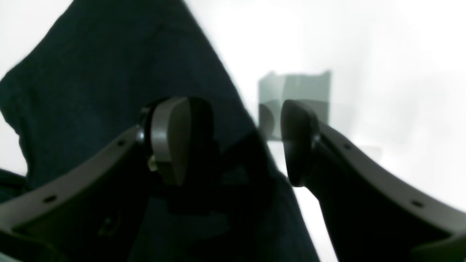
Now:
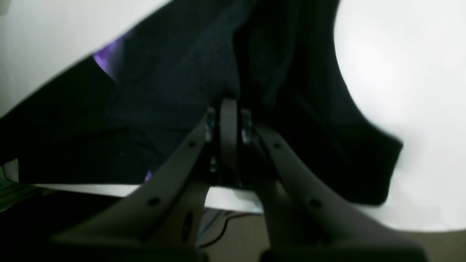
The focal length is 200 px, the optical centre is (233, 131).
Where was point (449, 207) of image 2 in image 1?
out of view
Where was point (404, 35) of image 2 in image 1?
out of view
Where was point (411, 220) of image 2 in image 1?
out of view
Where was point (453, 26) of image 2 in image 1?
out of view
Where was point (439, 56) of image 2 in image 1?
out of view
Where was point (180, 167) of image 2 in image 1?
on the gripper
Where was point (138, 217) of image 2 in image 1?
on the gripper
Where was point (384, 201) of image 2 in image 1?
out of view
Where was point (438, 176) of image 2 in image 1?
out of view
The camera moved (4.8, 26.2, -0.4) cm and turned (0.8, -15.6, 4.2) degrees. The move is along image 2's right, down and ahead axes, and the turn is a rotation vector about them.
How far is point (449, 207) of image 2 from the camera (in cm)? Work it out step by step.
In image 1: out of view, so can't triangulate
Depth by eye ≈ 14.4 cm
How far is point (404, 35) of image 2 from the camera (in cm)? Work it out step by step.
In image 1: out of view, so can't triangulate
Depth by eye ≈ 13.1 cm
